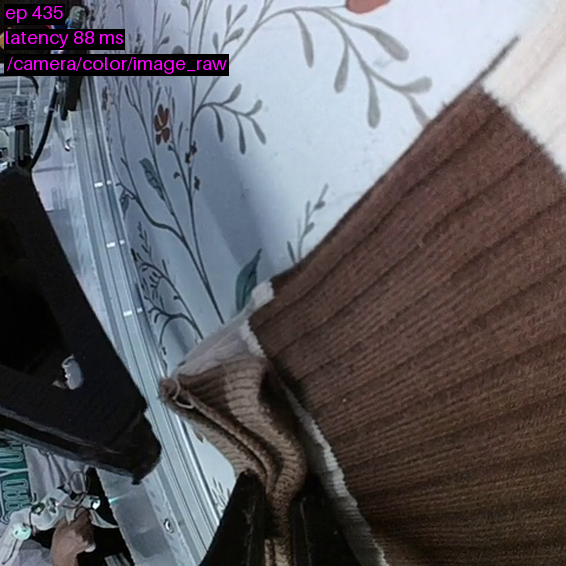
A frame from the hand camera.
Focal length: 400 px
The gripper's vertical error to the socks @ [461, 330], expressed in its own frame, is 57mm up.
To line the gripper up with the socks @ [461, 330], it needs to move 27mm right.
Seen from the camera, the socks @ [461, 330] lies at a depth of 55mm.
